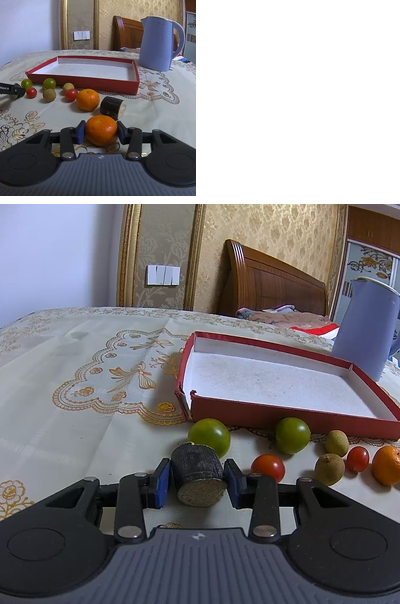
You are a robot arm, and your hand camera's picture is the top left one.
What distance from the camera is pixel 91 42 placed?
1.081 meters

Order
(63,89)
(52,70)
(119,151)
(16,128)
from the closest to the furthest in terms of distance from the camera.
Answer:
(119,151)
(16,128)
(63,89)
(52,70)

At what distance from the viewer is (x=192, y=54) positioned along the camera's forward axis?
224.1 cm

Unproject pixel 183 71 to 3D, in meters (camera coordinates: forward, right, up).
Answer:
(0.429, 0.428, 0.131)

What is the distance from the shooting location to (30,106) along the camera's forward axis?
208 mm

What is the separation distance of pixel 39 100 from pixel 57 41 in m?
0.983

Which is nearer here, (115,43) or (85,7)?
(85,7)

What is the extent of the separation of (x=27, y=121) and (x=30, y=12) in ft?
3.620

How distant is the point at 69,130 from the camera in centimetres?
9.7

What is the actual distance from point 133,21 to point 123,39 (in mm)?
367

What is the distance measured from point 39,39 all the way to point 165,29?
1038 millimetres

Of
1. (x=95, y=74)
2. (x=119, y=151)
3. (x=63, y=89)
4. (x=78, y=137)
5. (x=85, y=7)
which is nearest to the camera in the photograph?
(x=78, y=137)

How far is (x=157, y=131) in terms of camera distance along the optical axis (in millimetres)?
83

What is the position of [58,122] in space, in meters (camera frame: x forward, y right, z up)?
(0.177, -0.066, -0.041)

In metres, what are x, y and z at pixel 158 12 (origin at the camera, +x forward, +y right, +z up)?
(1.322, 1.065, 1.513)

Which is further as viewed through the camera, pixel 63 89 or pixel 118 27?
pixel 118 27

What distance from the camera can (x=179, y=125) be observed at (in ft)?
0.530

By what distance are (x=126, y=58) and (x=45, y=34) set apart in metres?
0.847

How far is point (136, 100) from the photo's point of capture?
0.755ft

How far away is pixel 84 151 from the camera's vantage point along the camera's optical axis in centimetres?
12.9

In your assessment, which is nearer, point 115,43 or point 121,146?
point 121,146

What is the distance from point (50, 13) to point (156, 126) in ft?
3.935

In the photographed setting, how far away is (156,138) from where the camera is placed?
0.239 ft
